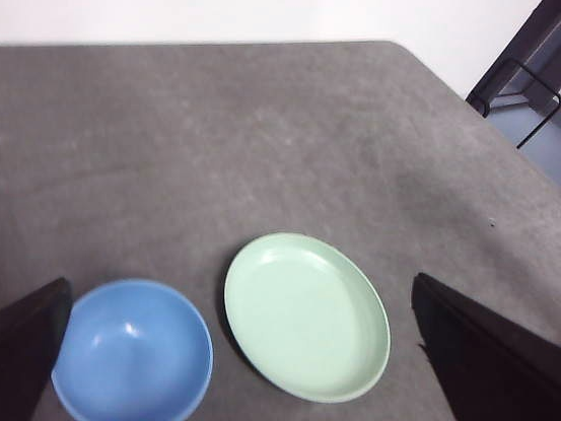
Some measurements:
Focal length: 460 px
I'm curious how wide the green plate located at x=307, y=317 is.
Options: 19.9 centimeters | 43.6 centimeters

19.9 centimeters

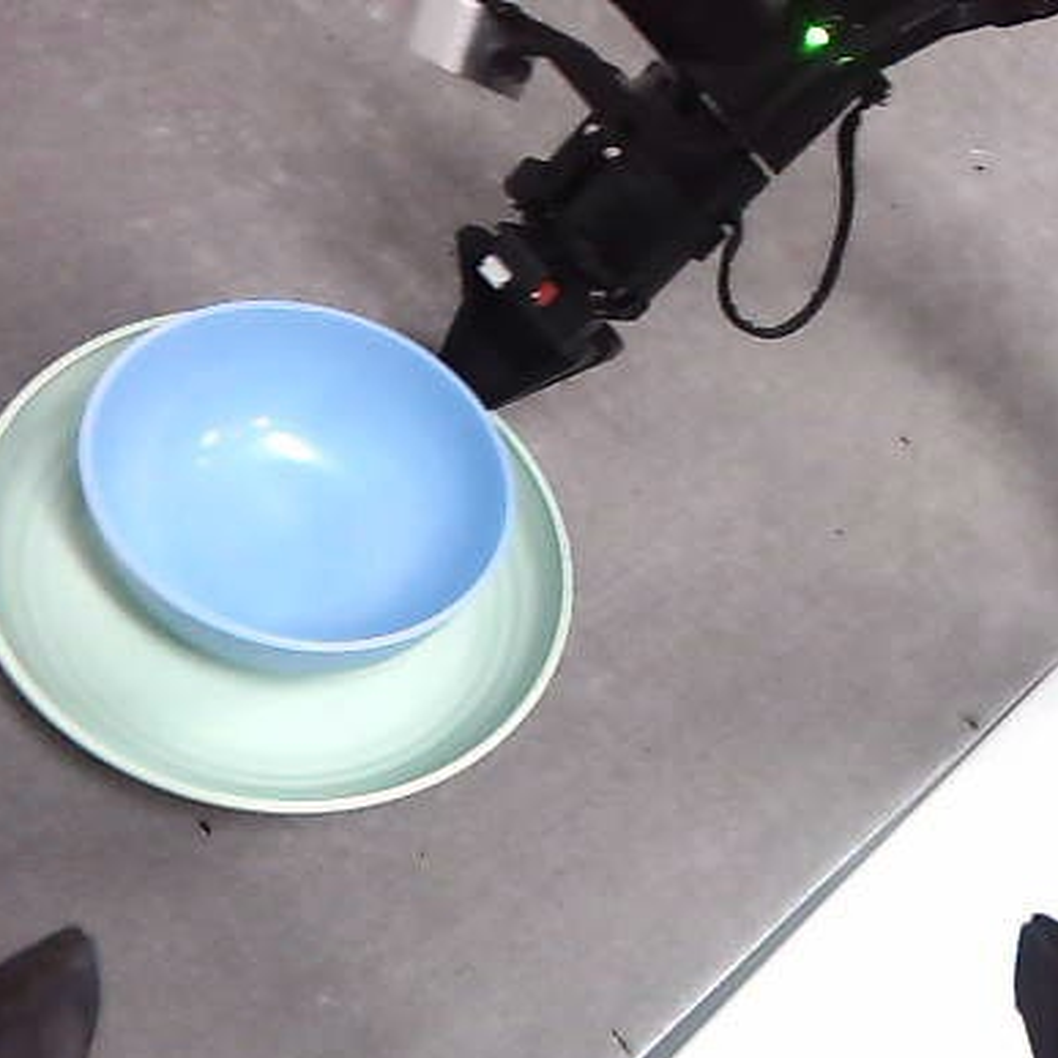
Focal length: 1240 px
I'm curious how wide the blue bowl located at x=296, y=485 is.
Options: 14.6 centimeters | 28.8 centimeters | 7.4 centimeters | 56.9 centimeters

14.6 centimeters

